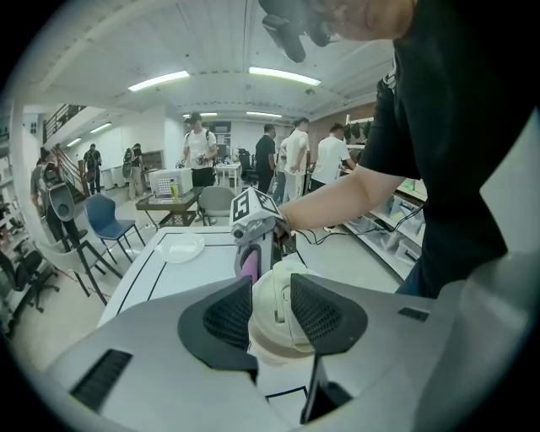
Locate the white plate and estimate the distance from the camera (m).
<182, 248>, 0.39 m
Need the camera-distance difference: the spot at <343, 112> minus the spot at <358, 230>. Use m.
roughly 0.89 m
Depth reading at the spot at <207, 249>? Use m.
roughly 0.41 m
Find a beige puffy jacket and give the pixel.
not visible
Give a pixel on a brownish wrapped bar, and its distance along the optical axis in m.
no brownish wrapped bar in this image
